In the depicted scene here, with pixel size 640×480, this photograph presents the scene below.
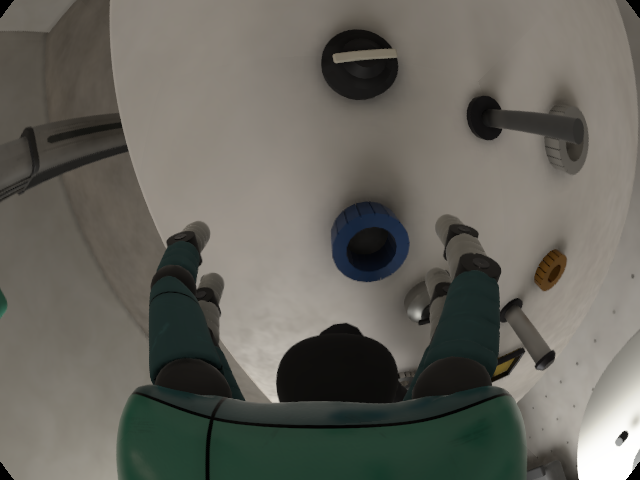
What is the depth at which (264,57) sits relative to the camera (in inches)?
6.85

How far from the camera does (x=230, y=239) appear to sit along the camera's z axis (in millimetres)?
266

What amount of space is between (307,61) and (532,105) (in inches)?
11.22

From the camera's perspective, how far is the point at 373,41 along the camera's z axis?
142 mm

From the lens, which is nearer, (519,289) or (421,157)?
(421,157)

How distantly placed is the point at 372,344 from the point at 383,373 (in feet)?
0.083

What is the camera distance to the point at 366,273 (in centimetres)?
24.5

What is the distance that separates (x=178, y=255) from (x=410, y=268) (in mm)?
268

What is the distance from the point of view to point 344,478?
1.8cm

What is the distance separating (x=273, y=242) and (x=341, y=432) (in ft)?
0.823

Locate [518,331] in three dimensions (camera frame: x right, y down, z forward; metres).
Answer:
(0.353, 0.163, 0.288)

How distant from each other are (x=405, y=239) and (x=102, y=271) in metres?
2.099

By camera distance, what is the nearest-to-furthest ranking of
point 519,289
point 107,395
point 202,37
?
point 202,37 < point 519,289 < point 107,395

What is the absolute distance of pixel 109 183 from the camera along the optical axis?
96.9 centimetres

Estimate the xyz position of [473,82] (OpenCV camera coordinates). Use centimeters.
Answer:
(16.8, -17.2, 17.6)

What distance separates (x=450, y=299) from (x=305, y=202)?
0.655 feet

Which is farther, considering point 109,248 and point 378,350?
point 109,248

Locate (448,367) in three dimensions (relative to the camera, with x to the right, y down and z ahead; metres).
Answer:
(0.027, 0.026, 0.038)

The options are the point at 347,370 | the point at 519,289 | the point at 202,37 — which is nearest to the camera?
the point at 347,370

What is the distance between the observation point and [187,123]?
0.201 m

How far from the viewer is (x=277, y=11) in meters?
0.149

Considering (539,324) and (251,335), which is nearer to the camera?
(251,335)

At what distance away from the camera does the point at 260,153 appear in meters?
0.221
